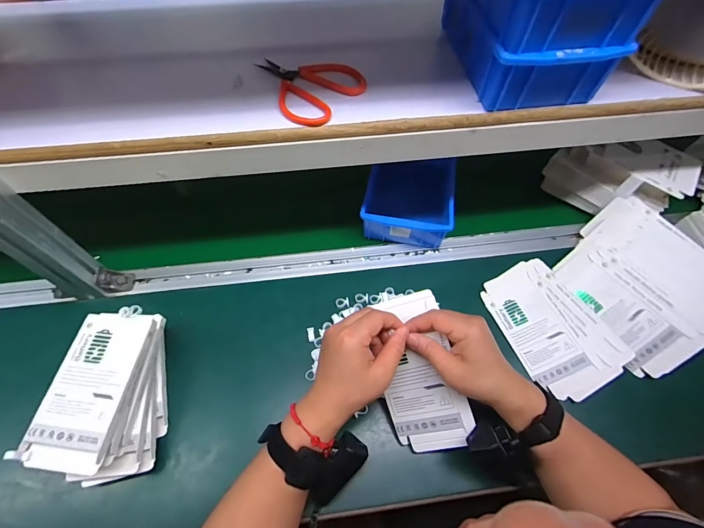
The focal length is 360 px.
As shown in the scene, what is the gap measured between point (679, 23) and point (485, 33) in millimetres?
221

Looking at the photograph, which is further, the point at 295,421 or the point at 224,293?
the point at 224,293

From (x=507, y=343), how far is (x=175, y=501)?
1.444 feet

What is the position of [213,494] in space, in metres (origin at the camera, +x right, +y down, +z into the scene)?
(-0.154, 0.255, 0.403)

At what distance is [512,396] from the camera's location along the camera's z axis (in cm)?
35.2

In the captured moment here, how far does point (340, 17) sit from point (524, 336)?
51.9cm

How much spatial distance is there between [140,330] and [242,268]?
173 mm

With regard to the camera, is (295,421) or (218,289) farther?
(218,289)

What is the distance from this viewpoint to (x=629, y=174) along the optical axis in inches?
20.93

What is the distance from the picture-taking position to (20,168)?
14.82 inches

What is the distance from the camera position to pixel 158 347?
0.457 m

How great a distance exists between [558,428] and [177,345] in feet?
1.486

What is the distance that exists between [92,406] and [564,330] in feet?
1.836

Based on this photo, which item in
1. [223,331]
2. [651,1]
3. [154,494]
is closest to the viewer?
[651,1]

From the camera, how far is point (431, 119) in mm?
381

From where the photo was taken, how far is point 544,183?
612 mm

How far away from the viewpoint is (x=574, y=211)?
23.62 inches

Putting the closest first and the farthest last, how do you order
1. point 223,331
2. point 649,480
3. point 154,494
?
point 649,480, point 154,494, point 223,331

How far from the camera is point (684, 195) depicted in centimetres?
52.3

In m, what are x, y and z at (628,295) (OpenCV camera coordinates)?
(0.370, 0.042, 0.488)

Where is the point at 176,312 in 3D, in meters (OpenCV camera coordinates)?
(-0.244, 0.067, 0.505)

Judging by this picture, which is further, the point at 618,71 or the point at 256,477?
the point at 618,71

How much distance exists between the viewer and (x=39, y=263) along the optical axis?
0.426 metres
